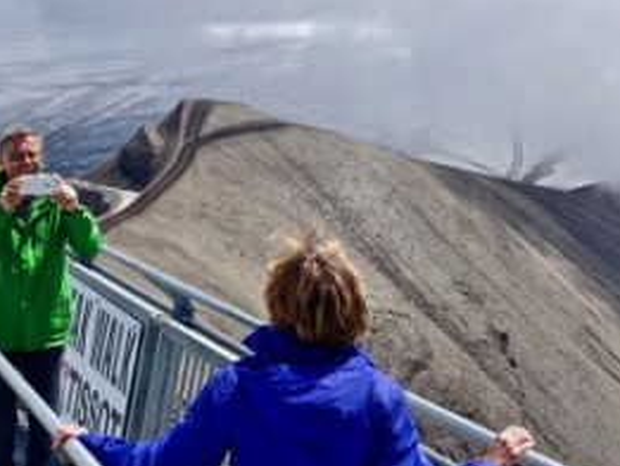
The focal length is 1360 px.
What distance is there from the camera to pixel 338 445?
3.46 metres

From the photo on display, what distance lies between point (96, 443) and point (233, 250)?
6510 centimetres

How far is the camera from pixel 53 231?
604cm

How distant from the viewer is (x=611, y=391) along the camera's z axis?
82.3 metres

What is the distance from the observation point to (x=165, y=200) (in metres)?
74.1

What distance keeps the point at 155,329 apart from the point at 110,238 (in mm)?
55589

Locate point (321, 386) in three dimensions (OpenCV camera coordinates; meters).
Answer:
(0.03, 0.39, 3.45)

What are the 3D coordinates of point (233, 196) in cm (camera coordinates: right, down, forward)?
(-437, -211, 7828)

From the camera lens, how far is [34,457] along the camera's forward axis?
18.8ft

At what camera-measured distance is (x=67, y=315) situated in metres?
6.24

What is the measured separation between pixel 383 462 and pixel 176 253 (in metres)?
60.4

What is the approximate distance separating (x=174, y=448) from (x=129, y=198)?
74830 mm

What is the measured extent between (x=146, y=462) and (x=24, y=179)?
2.46 meters

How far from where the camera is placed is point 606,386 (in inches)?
3250

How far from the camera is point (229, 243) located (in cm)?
6959

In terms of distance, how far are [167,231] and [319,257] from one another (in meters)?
63.5

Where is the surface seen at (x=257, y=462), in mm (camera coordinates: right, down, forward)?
(-134, 587, 3492)

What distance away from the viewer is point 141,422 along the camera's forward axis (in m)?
7.25
